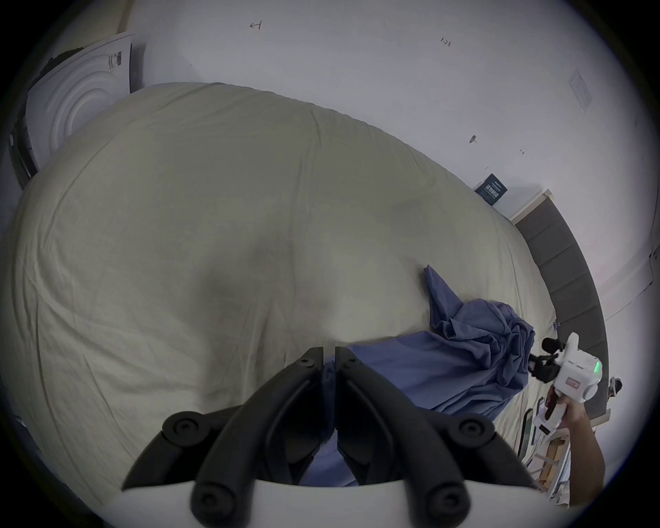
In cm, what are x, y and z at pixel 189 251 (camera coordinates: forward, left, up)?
(16.5, 14.2, 1.3)

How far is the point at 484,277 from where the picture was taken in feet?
1.12

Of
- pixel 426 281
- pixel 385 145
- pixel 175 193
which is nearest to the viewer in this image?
pixel 175 193

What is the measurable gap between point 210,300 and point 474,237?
1.826 feet

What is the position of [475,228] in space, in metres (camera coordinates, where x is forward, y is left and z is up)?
(0.446, -0.407, 0.103)

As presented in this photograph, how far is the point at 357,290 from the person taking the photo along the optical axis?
0.21 metres

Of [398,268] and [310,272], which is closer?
[310,272]

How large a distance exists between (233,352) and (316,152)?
338mm

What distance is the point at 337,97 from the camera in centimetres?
55.9

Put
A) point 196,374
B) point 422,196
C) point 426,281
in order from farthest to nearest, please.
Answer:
point 422,196 → point 426,281 → point 196,374

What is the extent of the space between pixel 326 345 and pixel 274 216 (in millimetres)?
155

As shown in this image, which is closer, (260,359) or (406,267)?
(260,359)

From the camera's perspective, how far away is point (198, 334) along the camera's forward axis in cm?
13.7

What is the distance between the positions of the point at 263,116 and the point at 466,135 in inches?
31.29

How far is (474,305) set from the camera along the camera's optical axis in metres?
0.27

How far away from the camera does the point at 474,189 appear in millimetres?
782

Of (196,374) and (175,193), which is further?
(175,193)

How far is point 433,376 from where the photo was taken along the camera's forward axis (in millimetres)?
187

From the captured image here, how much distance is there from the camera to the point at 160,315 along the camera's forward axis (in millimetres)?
129

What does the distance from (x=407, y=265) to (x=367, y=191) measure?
5.59 inches

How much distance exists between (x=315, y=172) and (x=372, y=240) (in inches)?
5.69

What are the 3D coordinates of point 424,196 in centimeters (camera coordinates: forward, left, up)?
(39.5, -21.4, 15.7)

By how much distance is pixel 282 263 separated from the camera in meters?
0.20
